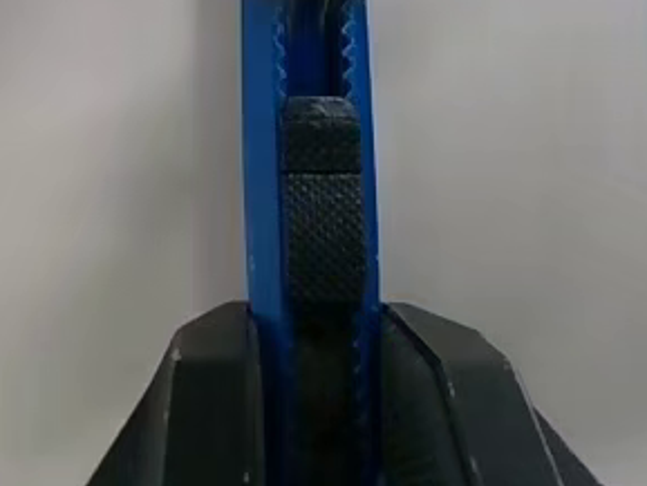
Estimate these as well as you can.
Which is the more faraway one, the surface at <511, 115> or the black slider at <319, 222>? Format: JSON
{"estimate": "surface at <511, 115>"}
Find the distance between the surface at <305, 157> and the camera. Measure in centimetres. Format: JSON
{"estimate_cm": 9.7}
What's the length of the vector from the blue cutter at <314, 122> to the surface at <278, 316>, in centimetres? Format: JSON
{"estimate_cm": 2.2}
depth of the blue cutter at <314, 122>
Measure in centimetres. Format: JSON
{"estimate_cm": 9.9}
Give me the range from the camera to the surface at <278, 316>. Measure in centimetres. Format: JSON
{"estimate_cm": 9.4}
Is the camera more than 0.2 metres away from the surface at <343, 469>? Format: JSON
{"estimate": false}
